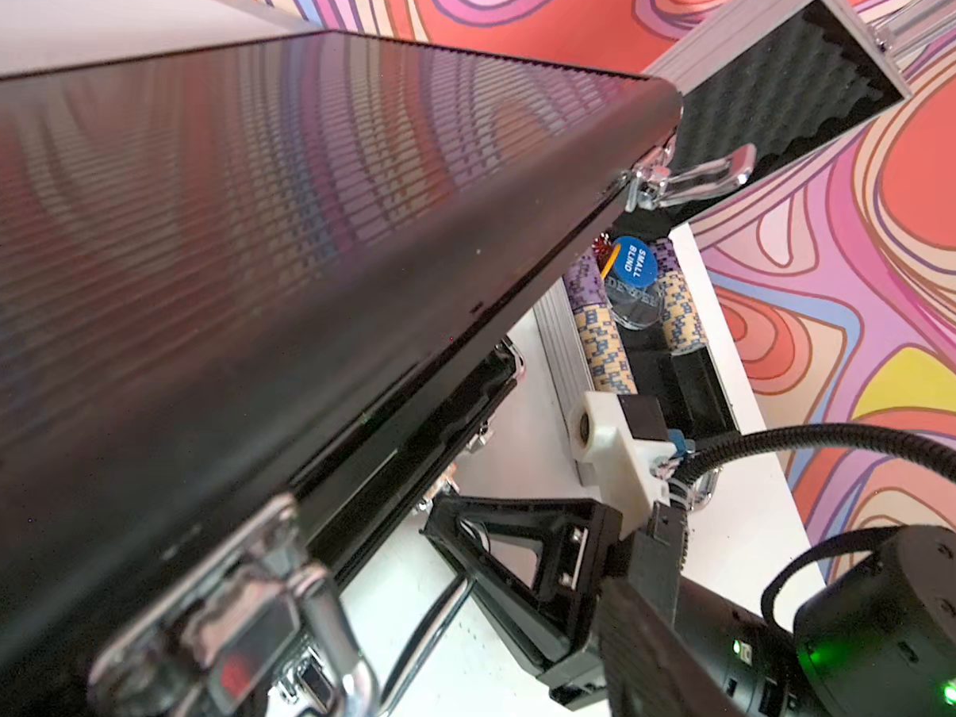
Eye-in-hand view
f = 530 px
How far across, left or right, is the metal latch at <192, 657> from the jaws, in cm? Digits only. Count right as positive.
-2.8
